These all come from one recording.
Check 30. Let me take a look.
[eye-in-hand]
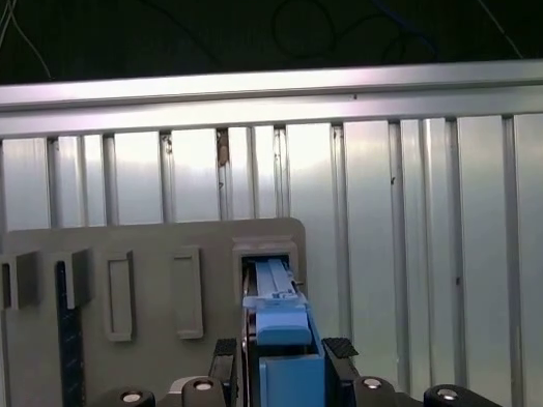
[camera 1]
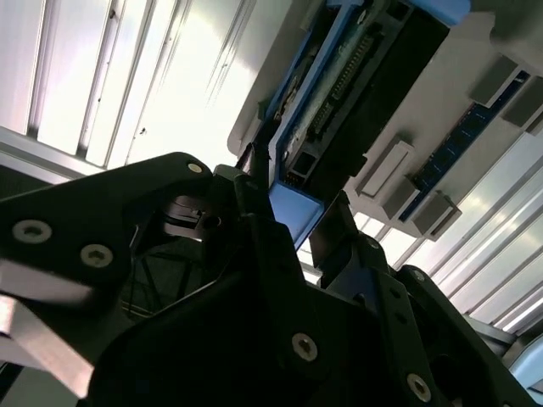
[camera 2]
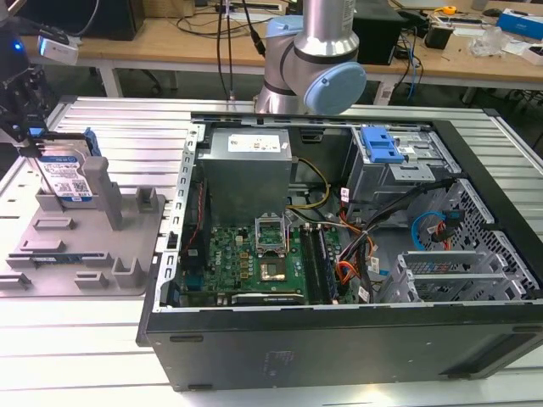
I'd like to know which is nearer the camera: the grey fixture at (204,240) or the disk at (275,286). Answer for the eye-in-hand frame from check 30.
disk
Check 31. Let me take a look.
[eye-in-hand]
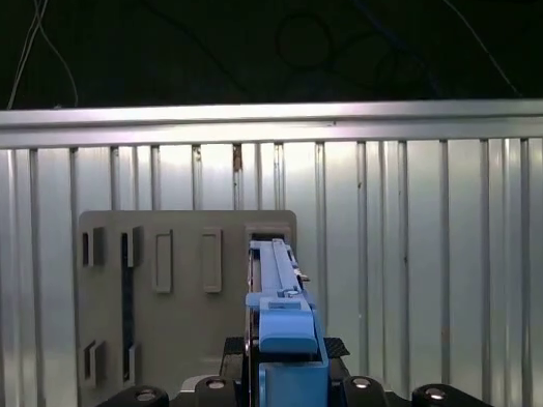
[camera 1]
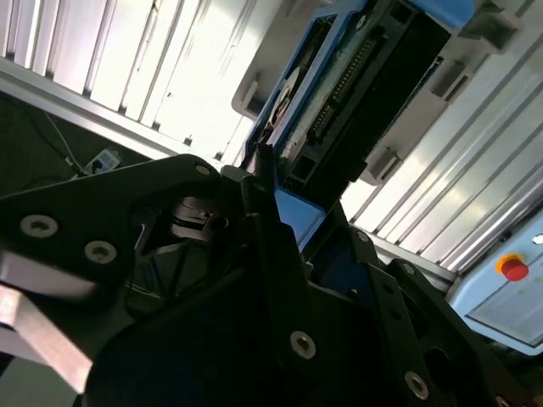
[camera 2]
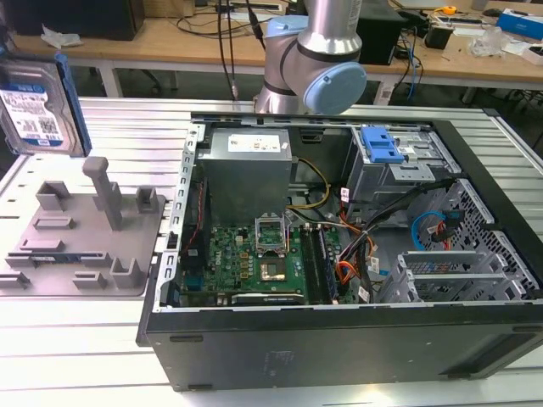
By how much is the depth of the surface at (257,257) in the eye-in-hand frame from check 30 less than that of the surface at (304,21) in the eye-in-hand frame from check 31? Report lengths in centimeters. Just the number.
97.2
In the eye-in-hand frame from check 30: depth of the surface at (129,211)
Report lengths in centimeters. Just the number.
28.2
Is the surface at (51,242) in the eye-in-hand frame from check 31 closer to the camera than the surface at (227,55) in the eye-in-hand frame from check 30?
yep
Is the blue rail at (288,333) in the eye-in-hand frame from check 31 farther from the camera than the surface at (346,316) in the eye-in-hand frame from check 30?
nope
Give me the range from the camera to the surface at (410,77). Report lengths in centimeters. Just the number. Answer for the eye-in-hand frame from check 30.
28.4
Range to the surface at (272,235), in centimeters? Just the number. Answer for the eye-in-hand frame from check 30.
27.8
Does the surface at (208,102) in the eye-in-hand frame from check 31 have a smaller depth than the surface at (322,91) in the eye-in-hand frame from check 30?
nope
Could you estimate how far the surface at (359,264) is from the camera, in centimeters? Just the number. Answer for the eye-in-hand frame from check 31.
40.2
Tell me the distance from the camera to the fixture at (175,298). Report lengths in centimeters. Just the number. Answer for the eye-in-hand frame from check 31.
38.7
